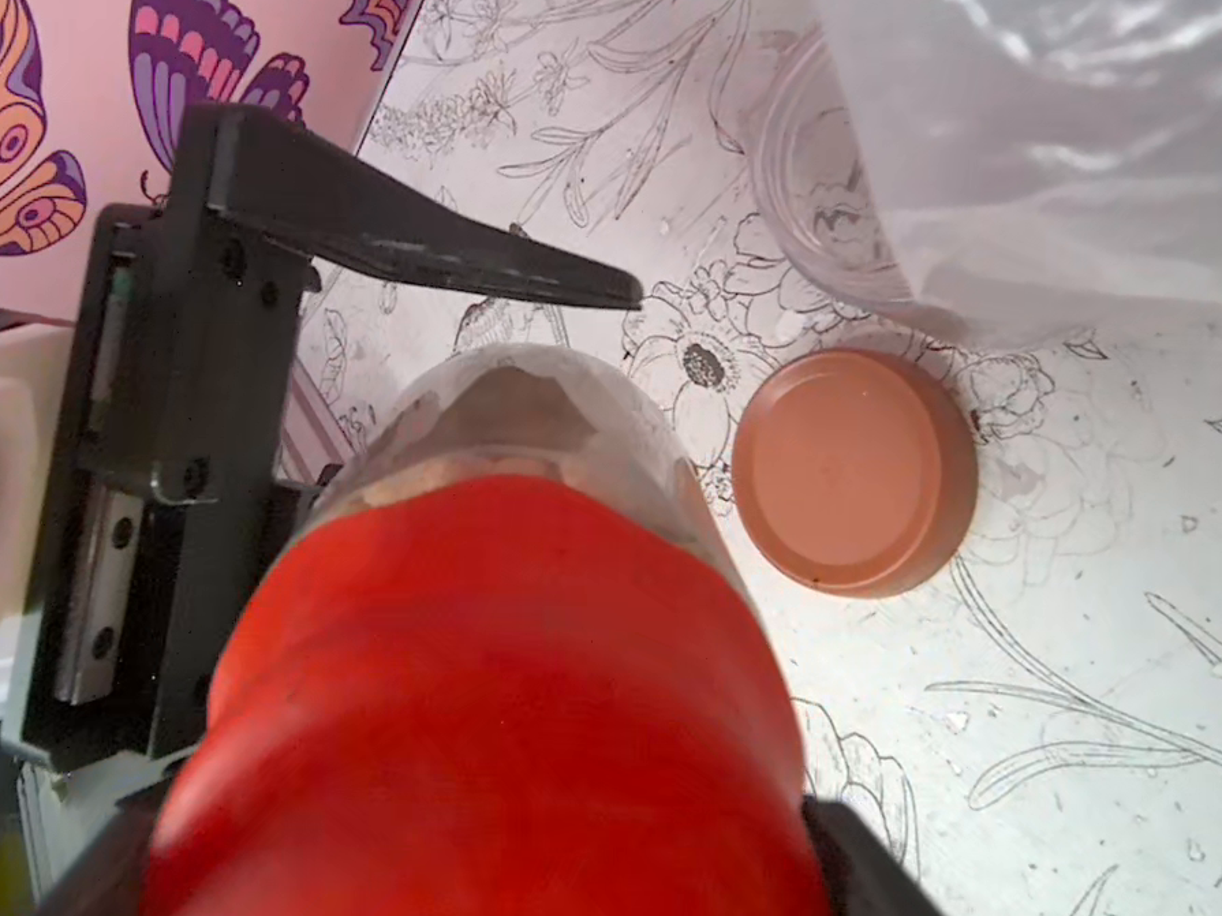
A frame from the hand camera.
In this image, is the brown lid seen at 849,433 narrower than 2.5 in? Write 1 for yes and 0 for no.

0

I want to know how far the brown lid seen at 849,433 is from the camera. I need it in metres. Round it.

0.32

